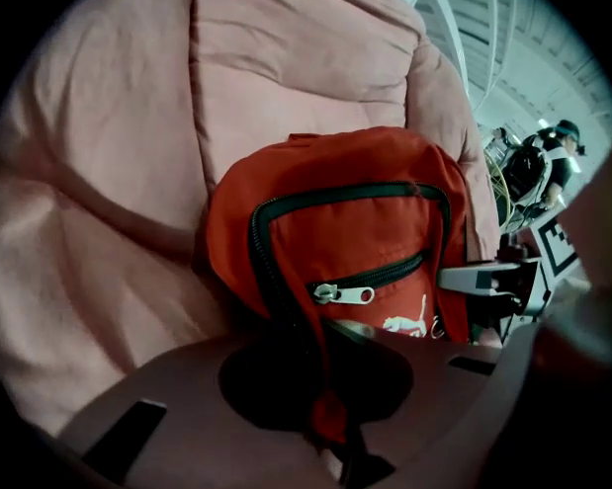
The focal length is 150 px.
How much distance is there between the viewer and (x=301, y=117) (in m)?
0.14

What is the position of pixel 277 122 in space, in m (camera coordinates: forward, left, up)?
(0.127, 0.030, 0.126)

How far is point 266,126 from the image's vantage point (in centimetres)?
12.2

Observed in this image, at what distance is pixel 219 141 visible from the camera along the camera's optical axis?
0.10 metres

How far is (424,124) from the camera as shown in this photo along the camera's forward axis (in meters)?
0.19

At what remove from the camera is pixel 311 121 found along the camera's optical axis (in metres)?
0.15

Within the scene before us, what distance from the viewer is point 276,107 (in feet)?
0.40

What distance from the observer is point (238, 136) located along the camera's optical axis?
11.1 cm

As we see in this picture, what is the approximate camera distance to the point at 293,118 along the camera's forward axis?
0.14m

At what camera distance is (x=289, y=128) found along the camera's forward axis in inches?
5.34
